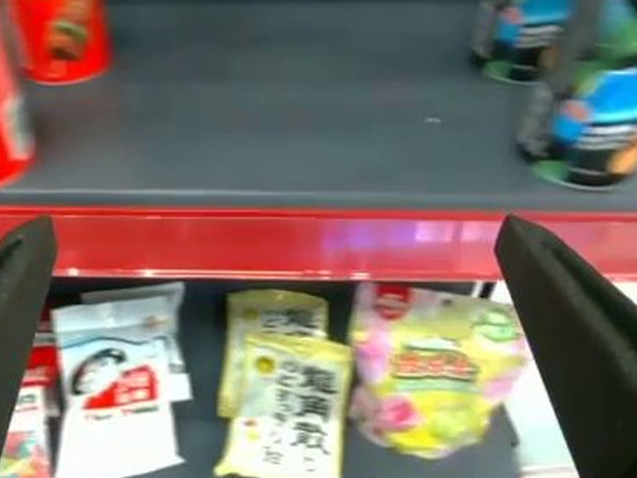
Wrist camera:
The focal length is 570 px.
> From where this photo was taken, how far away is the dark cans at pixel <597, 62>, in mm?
approx. 305 millimetres
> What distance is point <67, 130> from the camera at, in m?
approx. 0.354 metres
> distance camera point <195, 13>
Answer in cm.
approx. 51.2 centimetres
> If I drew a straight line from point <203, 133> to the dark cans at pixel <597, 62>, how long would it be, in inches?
approx. 8.5 inches
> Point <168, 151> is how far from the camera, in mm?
approx. 348 millimetres
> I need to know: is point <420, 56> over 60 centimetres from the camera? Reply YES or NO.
NO
